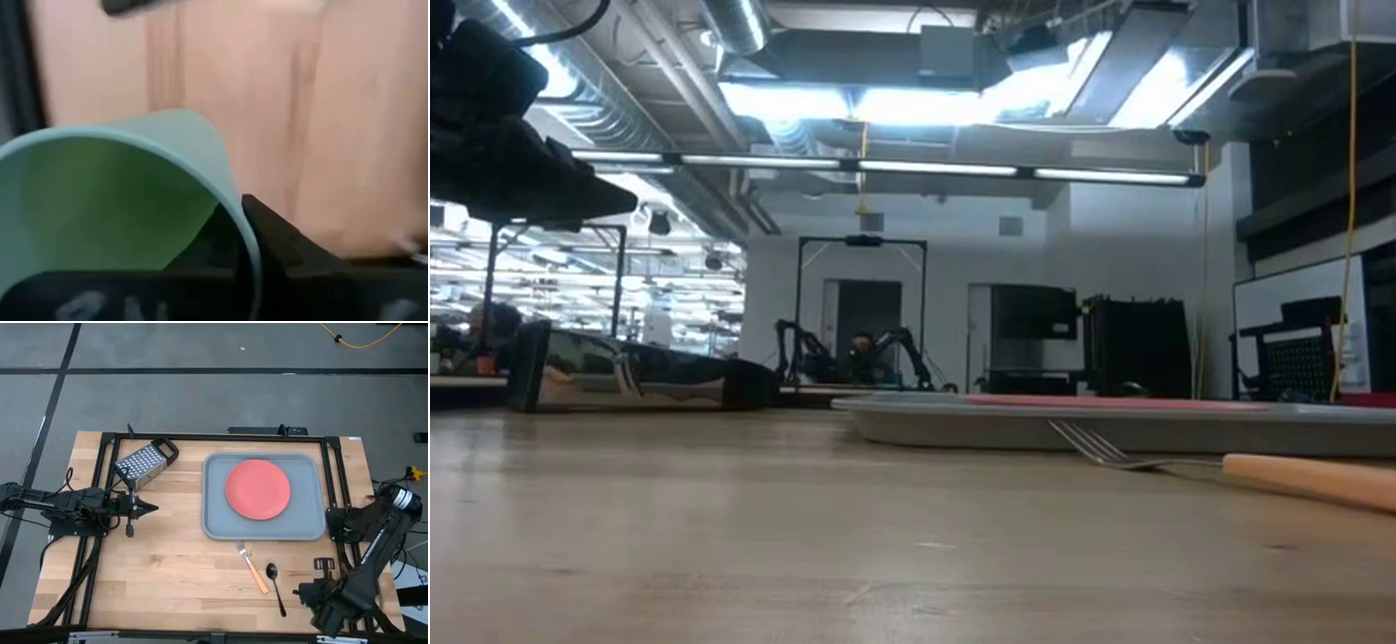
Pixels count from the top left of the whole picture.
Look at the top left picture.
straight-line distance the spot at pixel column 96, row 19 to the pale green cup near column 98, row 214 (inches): 4.9
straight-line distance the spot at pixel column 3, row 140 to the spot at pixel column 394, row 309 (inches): 9.1
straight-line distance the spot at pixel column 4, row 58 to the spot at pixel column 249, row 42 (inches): 6.1
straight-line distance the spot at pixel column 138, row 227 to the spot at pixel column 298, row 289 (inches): 3.9
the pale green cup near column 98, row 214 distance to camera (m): 0.125
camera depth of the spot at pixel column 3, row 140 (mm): 193
